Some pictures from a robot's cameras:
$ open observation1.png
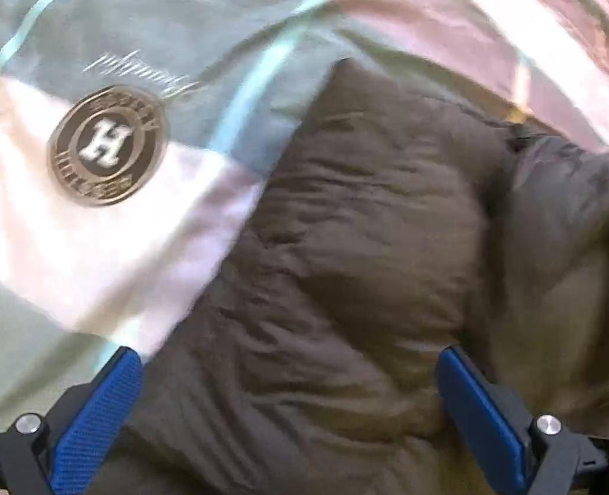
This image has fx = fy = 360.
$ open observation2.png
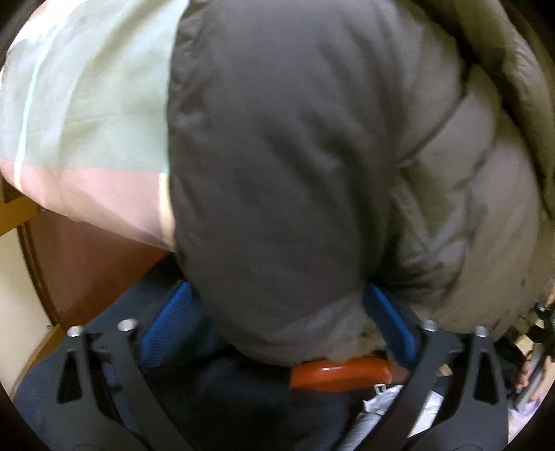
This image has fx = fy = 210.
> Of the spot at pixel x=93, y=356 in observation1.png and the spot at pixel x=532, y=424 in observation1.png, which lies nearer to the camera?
Closer: the spot at pixel x=532, y=424 in observation1.png
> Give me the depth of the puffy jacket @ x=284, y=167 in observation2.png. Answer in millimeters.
The camera is 66 mm from the puffy jacket @ x=284, y=167 in observation2.png.
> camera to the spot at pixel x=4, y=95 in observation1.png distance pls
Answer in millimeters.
The depth is 181 mm.
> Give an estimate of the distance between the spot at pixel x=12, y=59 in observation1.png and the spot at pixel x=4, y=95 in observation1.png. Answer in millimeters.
Around 32 mm.
